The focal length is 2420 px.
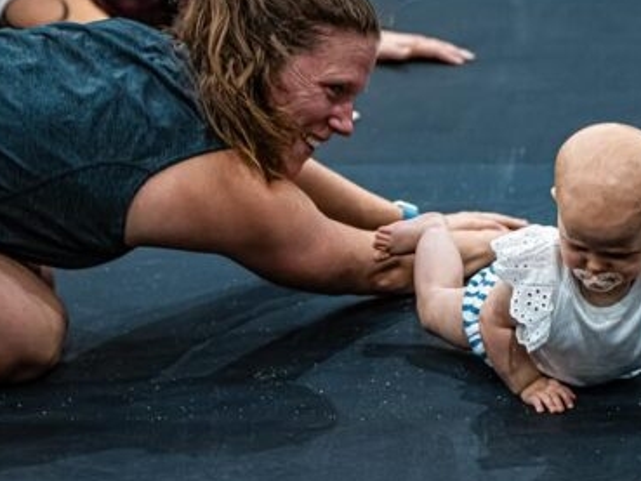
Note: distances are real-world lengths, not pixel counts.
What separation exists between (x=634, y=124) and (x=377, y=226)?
33.2 inches

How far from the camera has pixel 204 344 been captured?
12.7 ft

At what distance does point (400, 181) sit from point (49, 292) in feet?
2.90

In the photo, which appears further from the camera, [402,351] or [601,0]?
[601,0]

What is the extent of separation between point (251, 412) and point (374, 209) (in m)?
0.50

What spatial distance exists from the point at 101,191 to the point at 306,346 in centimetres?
46

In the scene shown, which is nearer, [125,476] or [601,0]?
[125,476]

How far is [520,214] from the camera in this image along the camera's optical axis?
4.26 metres

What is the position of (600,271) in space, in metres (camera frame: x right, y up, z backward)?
(0.39, -0.04, -3.34)

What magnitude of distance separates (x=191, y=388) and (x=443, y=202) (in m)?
0.80

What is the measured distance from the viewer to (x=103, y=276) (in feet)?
13.7

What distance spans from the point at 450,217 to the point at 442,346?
0.24 metres

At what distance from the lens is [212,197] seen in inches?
141

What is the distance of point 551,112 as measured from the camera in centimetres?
475

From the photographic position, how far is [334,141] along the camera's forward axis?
184 inches

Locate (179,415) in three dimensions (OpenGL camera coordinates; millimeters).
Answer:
(-208, -260, -3627)

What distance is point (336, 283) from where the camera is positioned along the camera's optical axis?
12.5 ft

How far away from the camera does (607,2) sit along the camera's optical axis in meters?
5.39

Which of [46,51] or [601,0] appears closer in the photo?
[46,51]

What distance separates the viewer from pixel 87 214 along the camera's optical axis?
360 cm

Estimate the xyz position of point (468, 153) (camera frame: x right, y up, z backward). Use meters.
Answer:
(0.28, 0.16, -4.56)
